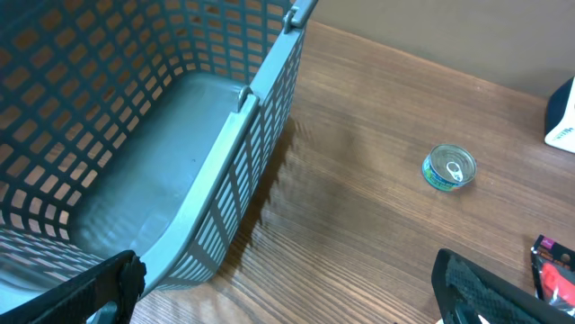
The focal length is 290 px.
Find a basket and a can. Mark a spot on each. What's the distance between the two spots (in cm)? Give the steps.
Basket: at (148, 84), depth: about 49.2 cm
Can: at (450, 166), depth: about 46.8 cm
Difference across the image: about 51.9 cm
Depth difference = 49.2 - 46.8 = 2.4 cm
Distance = sqrt(difference across the image^2 + depth difference^2) = sqrt(51.9^2 + 2.4^2) = 52.0 cm
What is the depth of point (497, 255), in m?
0.43
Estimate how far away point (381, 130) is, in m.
0.54
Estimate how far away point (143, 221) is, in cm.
41.9
